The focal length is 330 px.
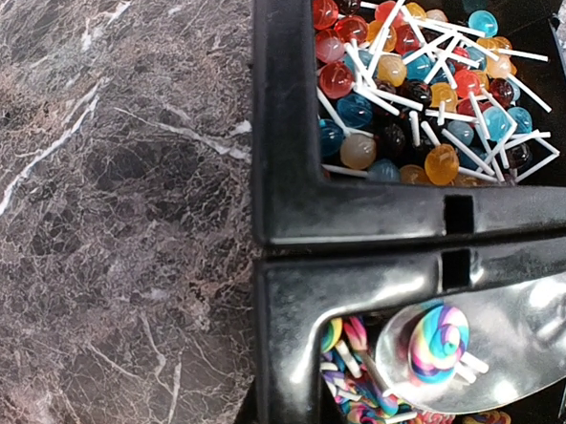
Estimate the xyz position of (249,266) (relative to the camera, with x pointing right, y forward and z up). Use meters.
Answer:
(-0.017, 0.164, -0.028)

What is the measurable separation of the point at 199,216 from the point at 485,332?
0.14 metres

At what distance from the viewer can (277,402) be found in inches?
2.03

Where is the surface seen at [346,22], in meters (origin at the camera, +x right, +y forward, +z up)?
(0.026, 0.118, 0.078)

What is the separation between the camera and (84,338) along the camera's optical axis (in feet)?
0.53

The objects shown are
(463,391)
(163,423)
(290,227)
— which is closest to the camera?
(290,227)

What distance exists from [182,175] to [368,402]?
0.14 m

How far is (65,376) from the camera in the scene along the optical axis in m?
0.16

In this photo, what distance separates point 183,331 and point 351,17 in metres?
0.17

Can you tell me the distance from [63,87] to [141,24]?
64 millimetres

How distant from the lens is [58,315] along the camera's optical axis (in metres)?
0.16

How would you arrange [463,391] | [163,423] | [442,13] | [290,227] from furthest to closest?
[163,423] → [442,13] → [463,391] → [290,227]

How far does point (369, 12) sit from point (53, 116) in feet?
0.63

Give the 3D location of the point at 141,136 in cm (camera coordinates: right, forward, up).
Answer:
(-7.7, 16.6, 4.2)

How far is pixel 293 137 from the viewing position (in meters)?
0.05

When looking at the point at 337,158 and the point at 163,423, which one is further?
the point at 163,423

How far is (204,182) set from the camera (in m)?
0.17

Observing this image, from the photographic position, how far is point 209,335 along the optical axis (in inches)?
6.37

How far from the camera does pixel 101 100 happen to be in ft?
0.55

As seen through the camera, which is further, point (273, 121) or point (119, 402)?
point (119, 402)

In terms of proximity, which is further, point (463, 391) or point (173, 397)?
point (173, 397)

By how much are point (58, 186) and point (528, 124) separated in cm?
26.3

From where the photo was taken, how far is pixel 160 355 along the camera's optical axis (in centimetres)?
16.1
